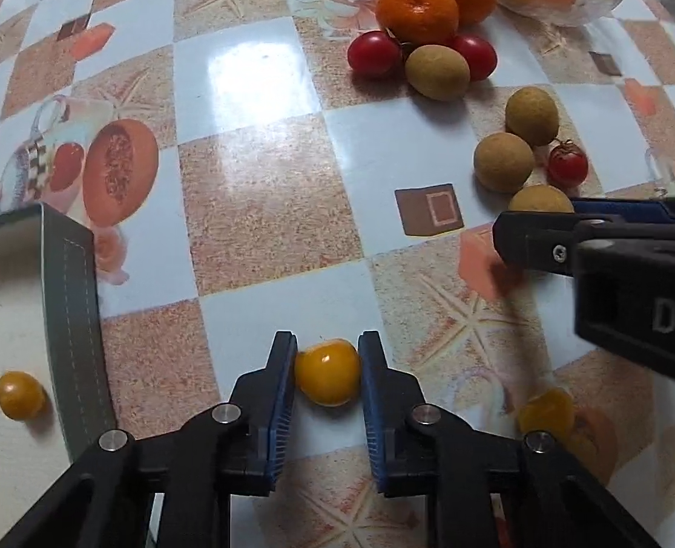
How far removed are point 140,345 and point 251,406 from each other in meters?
0.067

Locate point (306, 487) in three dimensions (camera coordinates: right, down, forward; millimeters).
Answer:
(-11, 78, 120)

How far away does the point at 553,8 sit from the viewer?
0.452 feet

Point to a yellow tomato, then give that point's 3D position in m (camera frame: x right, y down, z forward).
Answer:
(327, 372), at (-0.003, 0.030, 0.109)

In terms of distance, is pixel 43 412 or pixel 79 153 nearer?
pixel 43 412

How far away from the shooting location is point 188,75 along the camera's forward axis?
14.7 centimetres

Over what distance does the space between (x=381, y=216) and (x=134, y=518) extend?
0.124m

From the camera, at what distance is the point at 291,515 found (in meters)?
0.117

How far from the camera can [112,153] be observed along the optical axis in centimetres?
13.9

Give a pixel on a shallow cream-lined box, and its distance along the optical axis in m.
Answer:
[73,318], 0.107 m

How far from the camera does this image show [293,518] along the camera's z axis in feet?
0.385

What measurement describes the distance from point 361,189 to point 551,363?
105mm

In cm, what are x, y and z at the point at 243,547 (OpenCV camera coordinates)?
(-3.5, 10.8, 11.4)

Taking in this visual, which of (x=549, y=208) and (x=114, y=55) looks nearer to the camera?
(x=549, y=208)

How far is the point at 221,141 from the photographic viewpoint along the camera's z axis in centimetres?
14.1

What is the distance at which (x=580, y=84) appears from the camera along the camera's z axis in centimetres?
15.9

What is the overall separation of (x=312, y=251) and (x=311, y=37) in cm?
10.8

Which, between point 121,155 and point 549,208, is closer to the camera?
point 549,208

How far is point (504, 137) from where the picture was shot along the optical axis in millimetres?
127
